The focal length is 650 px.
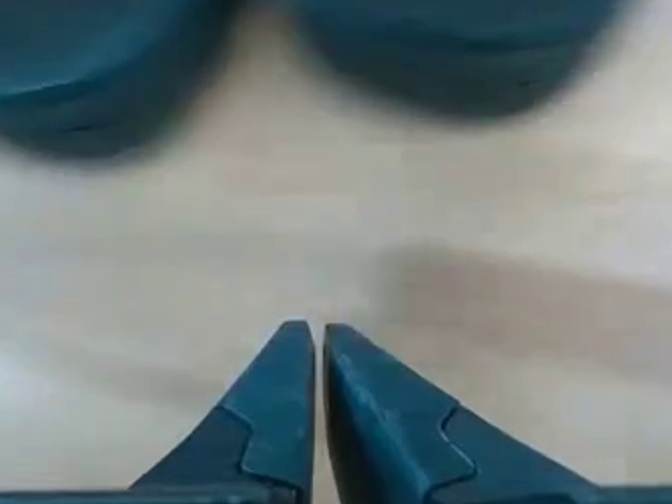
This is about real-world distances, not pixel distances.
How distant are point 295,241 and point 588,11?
7.1cm

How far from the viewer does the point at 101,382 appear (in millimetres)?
137

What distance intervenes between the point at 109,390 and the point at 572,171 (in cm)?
10.7

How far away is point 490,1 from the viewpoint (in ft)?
0.40

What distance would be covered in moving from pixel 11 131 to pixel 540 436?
12.1 centimetres

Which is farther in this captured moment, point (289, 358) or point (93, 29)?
point (93, 29)

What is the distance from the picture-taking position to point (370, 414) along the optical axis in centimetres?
7.8

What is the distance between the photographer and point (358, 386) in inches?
3.28

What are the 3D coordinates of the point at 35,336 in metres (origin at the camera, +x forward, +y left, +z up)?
(0.141, 0.068, -0.019)

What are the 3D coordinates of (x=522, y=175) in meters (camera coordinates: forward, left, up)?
(0.139, -0.038, 0.016)

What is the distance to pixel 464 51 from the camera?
122mm

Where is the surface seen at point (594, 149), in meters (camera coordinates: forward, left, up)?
(0.139, -0.052, 0.021)

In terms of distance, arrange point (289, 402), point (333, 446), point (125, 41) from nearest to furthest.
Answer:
1. point (289, 402)
2. point (333, 446)
3. point (125, 41)

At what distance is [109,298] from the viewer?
14.2 centimetres

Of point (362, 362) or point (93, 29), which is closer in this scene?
point (362, 362)

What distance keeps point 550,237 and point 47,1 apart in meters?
0.11

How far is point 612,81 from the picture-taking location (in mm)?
142

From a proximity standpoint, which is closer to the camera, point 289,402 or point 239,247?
point 289,402

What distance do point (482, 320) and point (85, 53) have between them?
94 mm

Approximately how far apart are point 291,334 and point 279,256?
45mm

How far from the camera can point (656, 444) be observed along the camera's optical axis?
12.3cm

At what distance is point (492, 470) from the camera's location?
0.205ft

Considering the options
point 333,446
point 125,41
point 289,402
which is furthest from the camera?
point 125,41
